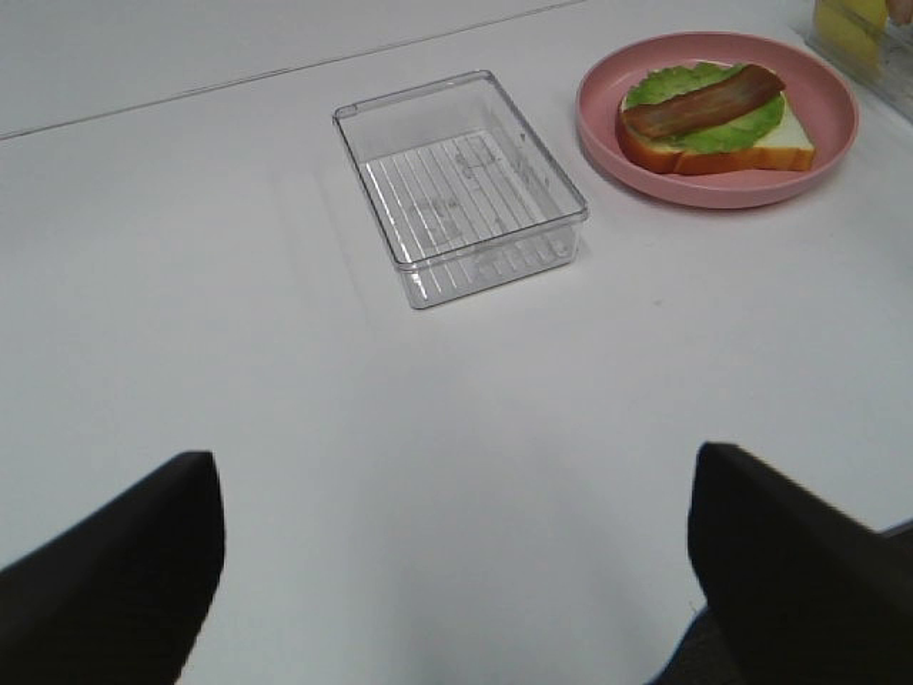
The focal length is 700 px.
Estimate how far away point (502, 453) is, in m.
0.399
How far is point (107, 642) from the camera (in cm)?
8.3
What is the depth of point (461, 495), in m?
0.384
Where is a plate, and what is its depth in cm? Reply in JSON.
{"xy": [822, 100], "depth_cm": 55.8}
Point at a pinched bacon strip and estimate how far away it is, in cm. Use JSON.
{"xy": [711, 106], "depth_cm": 54.3}
